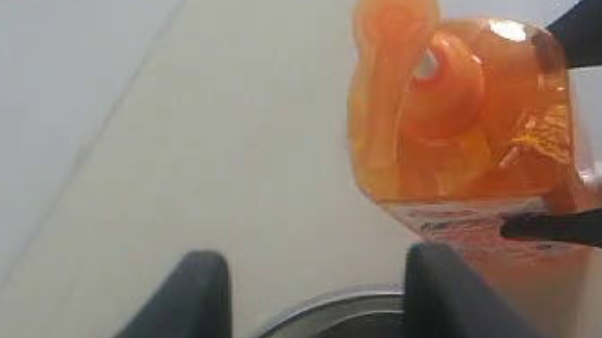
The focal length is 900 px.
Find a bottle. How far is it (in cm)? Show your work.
Position in the image: (460, 130)
Edges: (349, 120), (573, 120)
Apparent size = 573 − 349 = 224 px
Real size ≈ 9.0 cm
Depth = focal length × real size / apparent size = 900 × 9.0 / 224 = 36.2 cm
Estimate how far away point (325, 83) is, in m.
0.615
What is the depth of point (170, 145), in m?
0.627
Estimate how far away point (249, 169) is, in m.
0.594
